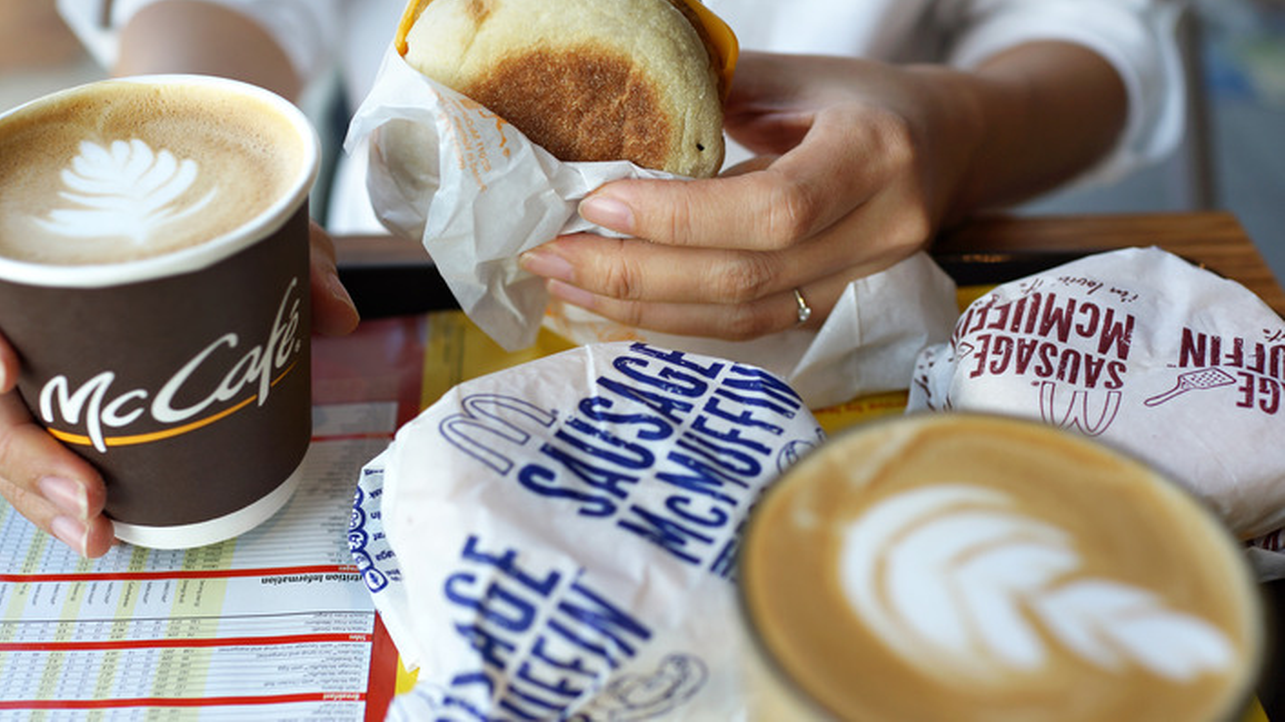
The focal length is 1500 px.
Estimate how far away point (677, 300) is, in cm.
41.1
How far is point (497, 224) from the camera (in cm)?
38.3
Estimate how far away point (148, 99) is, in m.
0.362
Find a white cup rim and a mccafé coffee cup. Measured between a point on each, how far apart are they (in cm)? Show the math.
White cup rim: pixel (140, 264), depth ≈ 30.8 cm
Mccafé coffee cup: pixel (149, 288), depth ≈ 31.2 cm
Gap across the image ≈ 0.5 cm
Depth gap = 31.2 − 30.8 = 0.4 cm
Total distance = √(gap across the image² + depth gap²) = √(0.5² + 0.4²) = 0.6 cm
